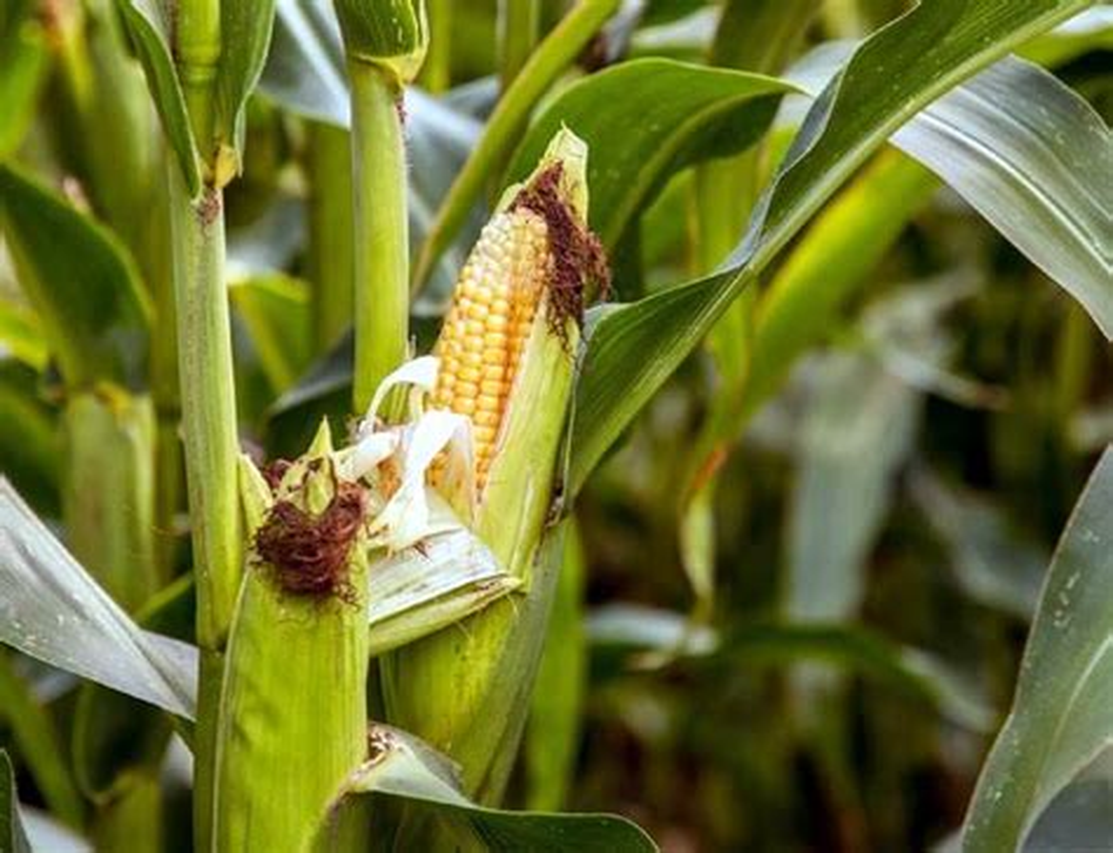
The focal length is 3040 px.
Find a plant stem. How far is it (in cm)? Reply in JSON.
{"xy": [207, 405], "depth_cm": 112.9}
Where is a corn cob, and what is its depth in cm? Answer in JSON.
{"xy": [515, 461], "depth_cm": 115.0}
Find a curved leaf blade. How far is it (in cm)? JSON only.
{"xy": [651, 128], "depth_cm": 133.5}
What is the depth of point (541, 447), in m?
1.16
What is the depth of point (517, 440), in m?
1.15
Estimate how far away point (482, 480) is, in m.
1.16
